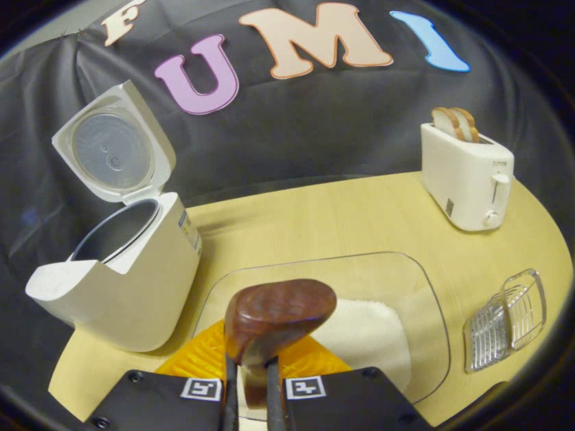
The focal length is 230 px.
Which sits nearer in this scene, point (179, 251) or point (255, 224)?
point (179, 251)

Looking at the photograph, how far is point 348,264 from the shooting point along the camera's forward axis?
1.094ft

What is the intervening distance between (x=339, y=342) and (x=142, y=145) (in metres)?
0.423

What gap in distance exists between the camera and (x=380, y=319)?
0.232 metres

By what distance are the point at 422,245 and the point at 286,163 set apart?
1.631 feet

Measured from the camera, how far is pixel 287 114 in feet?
1.962

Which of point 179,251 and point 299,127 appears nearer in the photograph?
point 179,251

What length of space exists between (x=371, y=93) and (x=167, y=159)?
565 millimetres

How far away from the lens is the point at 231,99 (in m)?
0.574

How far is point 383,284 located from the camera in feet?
0.928

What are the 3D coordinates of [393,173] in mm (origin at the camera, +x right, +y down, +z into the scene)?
(343, -155, 648)

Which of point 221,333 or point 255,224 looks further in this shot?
point 255,224

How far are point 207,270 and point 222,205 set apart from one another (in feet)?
0.915

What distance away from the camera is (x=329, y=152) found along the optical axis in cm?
65.2

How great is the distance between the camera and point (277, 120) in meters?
0.613

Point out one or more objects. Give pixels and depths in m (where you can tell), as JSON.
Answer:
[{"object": "chopstick holder", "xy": [505, 318]}, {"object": "rice cooker", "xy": [121, 265], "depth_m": 0.197}, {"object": "tabletop", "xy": [307, 224], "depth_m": 0.450}, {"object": "wooden spoon", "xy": [274, 317], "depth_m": 0.063}]

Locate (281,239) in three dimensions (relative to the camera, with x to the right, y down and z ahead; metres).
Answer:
(-0.011, 0.053, 0.426)

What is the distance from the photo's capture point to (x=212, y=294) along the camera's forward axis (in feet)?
1.089
